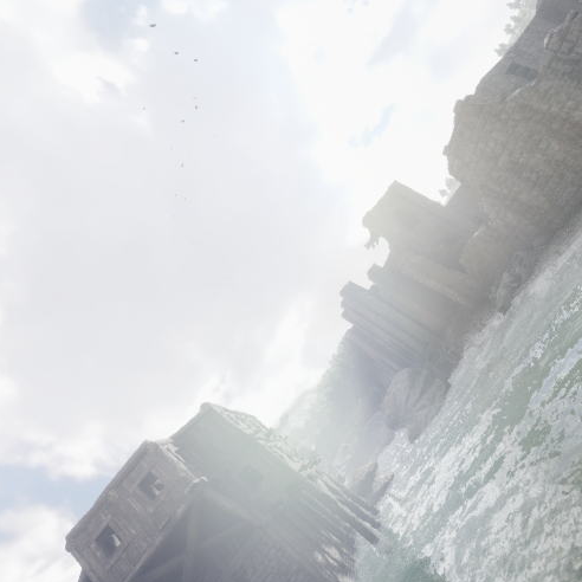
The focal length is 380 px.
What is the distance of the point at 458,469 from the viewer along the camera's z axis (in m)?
13.7

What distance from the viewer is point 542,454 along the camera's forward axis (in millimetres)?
8337

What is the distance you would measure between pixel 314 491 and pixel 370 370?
2408 inches

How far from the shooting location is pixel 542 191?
17.7m

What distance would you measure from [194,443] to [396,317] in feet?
96.1

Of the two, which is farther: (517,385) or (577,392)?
(517,385)

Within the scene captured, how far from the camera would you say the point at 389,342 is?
2038 inches

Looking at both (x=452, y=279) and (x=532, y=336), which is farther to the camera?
(x=452, y=279)

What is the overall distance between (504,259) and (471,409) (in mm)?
10896

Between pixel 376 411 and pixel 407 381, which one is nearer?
pixel 407 381

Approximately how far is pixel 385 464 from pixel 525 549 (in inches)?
1124

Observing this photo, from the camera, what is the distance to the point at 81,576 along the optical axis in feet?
55.1

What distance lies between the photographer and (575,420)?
799 cm

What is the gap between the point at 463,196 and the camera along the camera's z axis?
38289mm

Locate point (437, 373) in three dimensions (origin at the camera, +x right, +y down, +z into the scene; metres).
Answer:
(13.68, 7.59, 34.09)

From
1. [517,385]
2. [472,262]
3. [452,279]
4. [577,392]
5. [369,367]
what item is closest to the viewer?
[577,392]

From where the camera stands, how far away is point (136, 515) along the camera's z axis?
15351mm

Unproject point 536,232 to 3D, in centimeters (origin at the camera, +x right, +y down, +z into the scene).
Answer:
(1352, -322, 1980)

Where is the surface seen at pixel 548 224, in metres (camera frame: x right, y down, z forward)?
(13.55, -3.51, 18.89)

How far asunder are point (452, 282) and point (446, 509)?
2012 cm

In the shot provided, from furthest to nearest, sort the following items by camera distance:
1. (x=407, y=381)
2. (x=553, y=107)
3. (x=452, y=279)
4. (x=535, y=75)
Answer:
(x=407, y=381) > (x=452, y=279) > (x=535, y=75) > (x=553, y=107)

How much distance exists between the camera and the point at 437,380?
32295 millimetres

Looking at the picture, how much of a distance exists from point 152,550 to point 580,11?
4244cm
